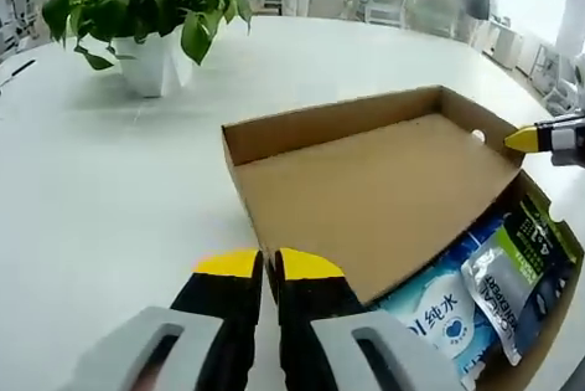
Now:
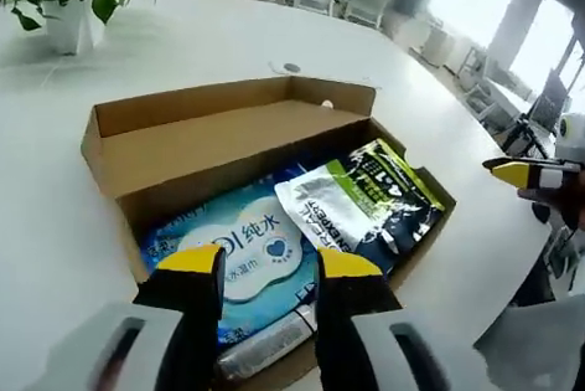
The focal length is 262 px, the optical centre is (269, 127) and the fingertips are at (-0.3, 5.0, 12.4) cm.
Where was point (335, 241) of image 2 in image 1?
[505, 313]
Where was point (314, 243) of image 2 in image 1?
[491, 322]
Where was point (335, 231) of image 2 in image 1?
[505, 304]
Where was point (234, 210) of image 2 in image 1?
[415, 294]
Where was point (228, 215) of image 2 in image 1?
[410, 301]
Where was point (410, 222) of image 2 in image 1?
[554, 280]
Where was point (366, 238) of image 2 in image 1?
[526, 305]
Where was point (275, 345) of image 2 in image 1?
out of view
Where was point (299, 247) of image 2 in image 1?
[472, 323]
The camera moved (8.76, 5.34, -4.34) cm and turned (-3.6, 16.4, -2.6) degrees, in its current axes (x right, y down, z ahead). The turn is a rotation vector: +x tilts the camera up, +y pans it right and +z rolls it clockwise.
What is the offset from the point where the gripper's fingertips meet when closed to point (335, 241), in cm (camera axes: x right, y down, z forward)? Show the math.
Same point in image 1: (505, 313)
Lens distortion: too large to triangulate
Estimated depth ~ 19.5 cm
Right of the camera ~ 5.4 cm
Down from the camera ~ 9.2 cm
From the fingertips = (right, down, depth) - fingertips = (5.4, 9.2, 19.5) - (-0.3, 5.0, 12.4) = (5.7, 4.2, 7.1) cm
Would closing now pinch that exact spot? no
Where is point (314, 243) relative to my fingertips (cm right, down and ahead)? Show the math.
Same point in image 1: (491, 322)
Lens distortion: too large to triangulate
Estimated depth ~ 18.8 cm
Right of the camera ~ 3.5 cm
Down from the camera ~ 9.0 cm
From the fingertips = (right, down, depth) - fingertips = (3.5, 9.0, 18.8) - (-0.3, 5.0, 12.4) = (3.8, 4.0, 6.4) cm
Would closing now pinch that exact spot? no
